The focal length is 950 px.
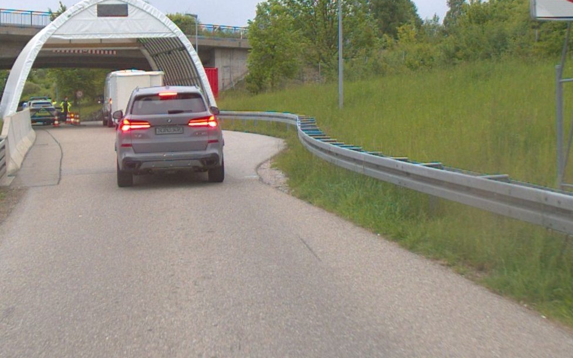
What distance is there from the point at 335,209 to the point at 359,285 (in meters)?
4.98

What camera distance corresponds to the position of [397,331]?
641 cm

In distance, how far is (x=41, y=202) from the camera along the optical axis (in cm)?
1579

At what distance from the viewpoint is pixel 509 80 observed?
2343 centimetres

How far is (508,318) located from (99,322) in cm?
291

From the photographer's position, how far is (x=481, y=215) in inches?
410

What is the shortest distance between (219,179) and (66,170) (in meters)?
6.42

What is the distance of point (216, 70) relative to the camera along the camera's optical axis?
3112 inches

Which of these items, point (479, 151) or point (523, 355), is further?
point (479, 151)

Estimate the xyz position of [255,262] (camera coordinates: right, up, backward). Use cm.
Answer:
(-31, -78, -941)

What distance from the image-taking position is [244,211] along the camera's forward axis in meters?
13.5

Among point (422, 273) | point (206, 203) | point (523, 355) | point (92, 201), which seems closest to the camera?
point (523, 355)

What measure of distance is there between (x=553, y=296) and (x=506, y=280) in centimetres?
64

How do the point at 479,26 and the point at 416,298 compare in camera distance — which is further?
the point at 479,26

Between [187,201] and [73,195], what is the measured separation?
2.85m

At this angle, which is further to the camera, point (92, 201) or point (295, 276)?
point (92, 201)

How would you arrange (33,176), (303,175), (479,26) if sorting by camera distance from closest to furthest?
(303,175), (33,176), (479,26)

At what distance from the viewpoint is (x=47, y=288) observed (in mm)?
8469

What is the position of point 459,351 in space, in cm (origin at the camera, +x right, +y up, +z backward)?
(105, -100, -599)

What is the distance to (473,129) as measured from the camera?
16247 millimetres

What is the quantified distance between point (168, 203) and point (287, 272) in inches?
246

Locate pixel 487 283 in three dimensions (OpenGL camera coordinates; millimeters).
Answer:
(1661, -820, -8127)

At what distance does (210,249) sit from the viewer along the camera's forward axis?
1021 centimetres
